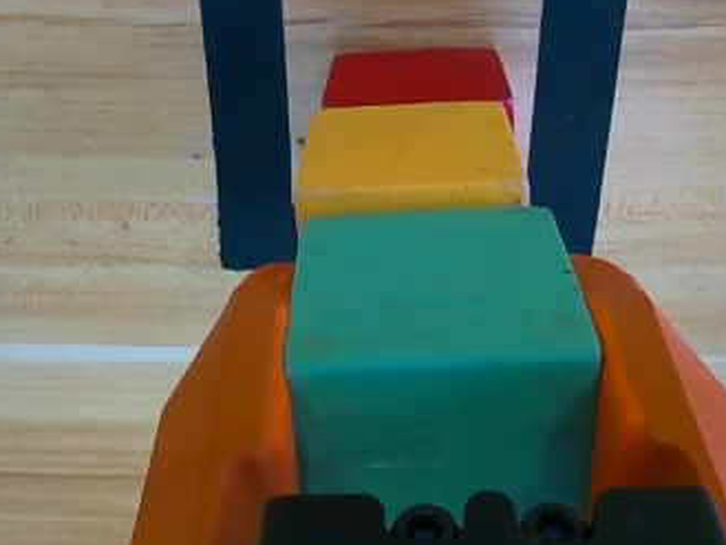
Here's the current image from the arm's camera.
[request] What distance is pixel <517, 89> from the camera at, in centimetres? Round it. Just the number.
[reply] 21
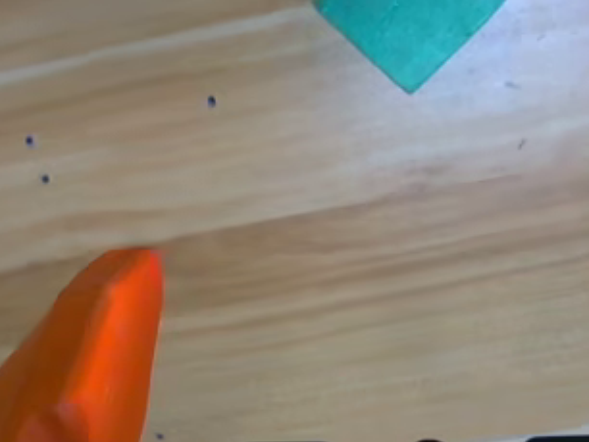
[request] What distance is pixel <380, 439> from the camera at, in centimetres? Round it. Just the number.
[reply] 35
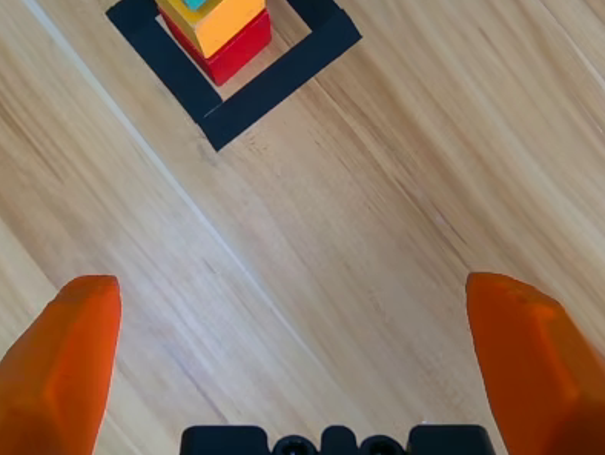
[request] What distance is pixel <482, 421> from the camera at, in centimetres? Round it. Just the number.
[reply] 33
